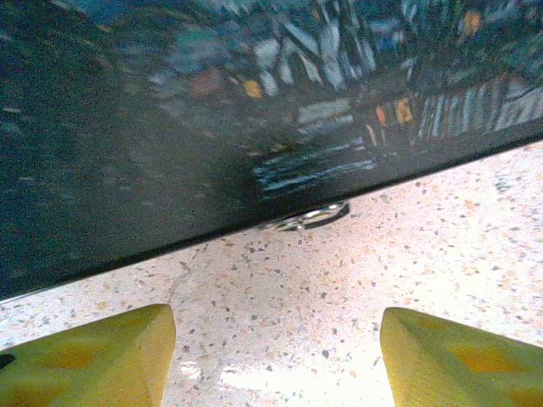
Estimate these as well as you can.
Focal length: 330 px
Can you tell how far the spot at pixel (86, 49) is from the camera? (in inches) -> 2.6in
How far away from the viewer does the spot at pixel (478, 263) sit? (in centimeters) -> 15.6cm
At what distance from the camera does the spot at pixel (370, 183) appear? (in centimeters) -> 7.0cm
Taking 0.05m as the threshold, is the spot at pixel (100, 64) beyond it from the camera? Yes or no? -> yes
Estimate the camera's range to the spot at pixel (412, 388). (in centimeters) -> 7.3cm
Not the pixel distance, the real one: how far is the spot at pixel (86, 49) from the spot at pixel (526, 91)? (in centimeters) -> 9.1cm
